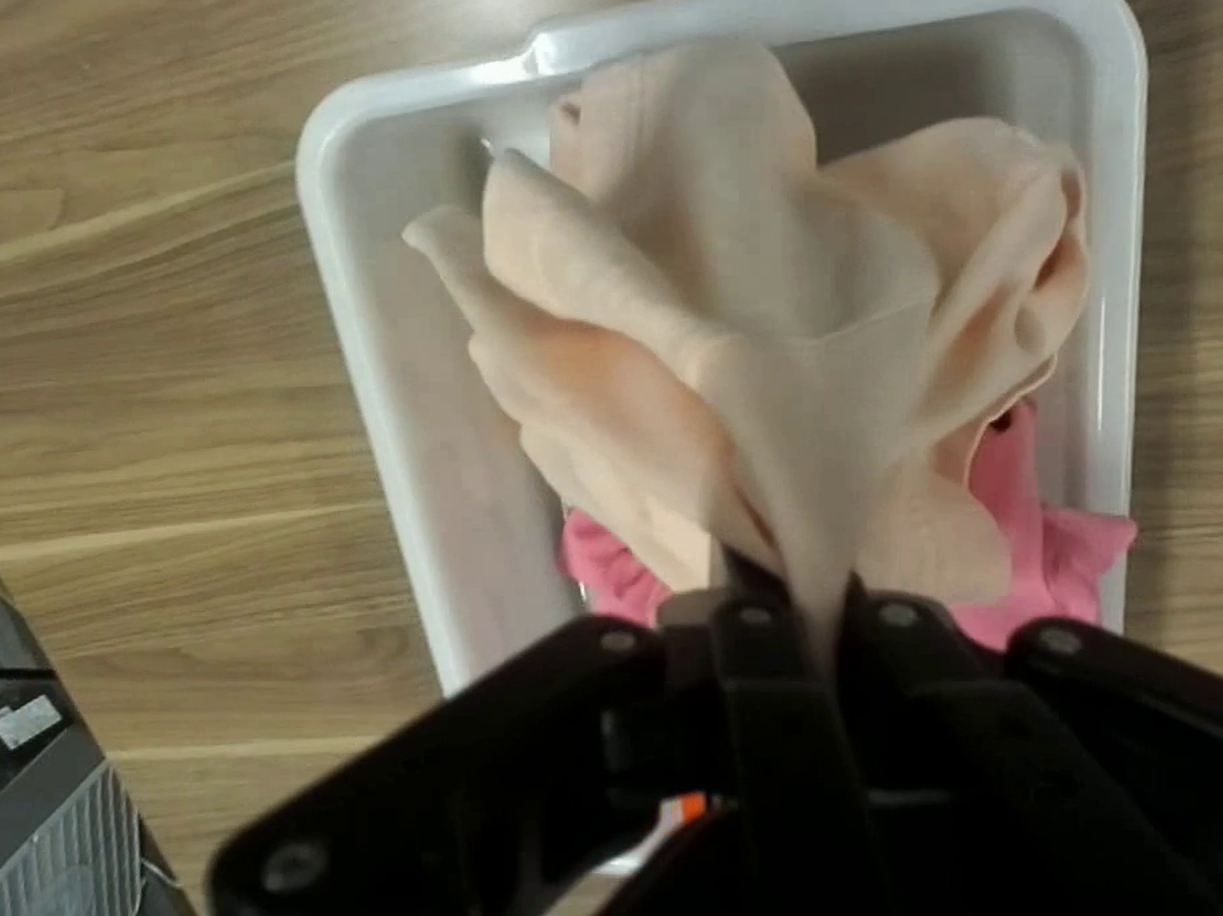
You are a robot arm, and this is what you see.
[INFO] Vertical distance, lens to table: 0.42 meters
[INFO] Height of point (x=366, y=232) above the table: 0.08 meters
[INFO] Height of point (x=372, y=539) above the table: 0.00 meters
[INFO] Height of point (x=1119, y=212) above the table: 0.11 meters
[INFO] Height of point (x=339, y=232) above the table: 0.10 meters
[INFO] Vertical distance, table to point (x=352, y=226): 0.09 meters
